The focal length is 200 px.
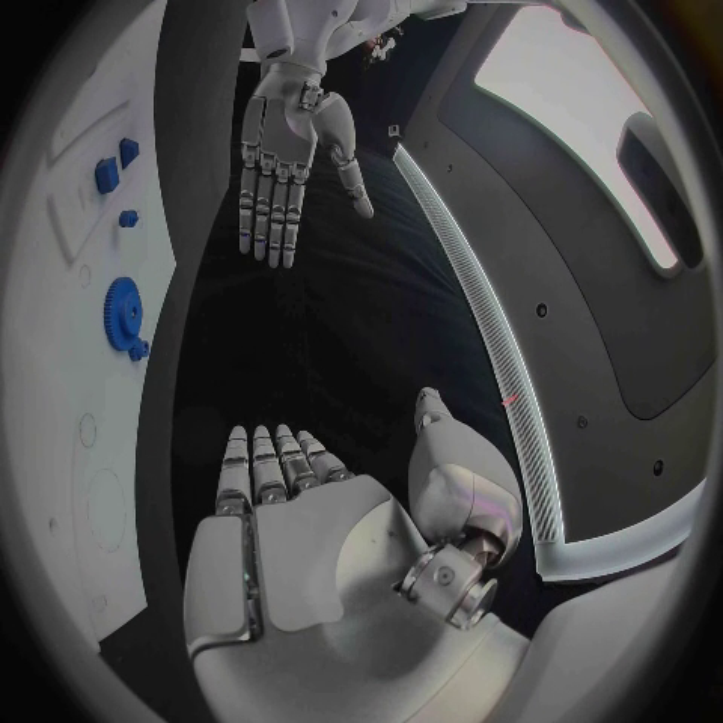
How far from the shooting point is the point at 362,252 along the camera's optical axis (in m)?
1.127

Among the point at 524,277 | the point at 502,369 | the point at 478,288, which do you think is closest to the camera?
the point at 524,277

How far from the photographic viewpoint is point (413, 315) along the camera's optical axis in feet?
3.535

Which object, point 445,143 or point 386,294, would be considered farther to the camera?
point 445,143

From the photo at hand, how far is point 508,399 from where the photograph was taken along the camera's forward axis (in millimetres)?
1063

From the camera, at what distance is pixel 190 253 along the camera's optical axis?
0.331 meters

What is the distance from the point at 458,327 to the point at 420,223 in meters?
1.002

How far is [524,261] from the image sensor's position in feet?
3.079

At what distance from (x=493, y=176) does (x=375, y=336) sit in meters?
1.352

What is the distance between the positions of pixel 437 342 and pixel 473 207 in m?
1.046

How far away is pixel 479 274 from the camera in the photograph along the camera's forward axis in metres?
1.309

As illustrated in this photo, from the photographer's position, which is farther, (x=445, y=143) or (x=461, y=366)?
(x=445, y=143)

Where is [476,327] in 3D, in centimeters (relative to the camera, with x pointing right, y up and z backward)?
(88.8, 19.9, -133.3)

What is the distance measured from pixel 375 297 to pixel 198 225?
0.812 m

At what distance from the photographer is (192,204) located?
28.5 centimetres

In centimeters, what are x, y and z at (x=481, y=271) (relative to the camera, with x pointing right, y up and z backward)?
(93.6, 53.8, -129.4)

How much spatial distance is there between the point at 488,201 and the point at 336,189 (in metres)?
1.155

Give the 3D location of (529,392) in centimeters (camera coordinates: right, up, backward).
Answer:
(102.6, -14.8, -93.6)

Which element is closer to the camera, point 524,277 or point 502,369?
point 524,277

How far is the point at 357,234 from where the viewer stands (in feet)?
3.904

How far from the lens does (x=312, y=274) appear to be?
0.889m

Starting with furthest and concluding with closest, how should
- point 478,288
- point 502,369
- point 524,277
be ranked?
point 478,288, point 502,369, point 524,277

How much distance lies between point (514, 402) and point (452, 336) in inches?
20.75
